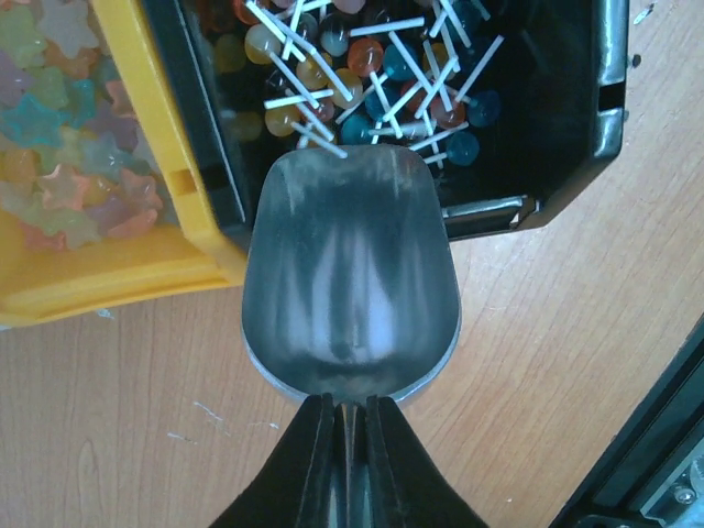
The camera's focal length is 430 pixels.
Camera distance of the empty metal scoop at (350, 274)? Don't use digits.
twelve centimetres
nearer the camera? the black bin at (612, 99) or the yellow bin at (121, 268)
the black bin
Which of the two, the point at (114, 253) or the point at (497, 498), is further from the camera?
the point at (497, 498)
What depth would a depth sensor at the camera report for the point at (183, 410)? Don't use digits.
twenty-six centimetres
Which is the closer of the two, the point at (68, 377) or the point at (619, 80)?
the point at (619, 80)
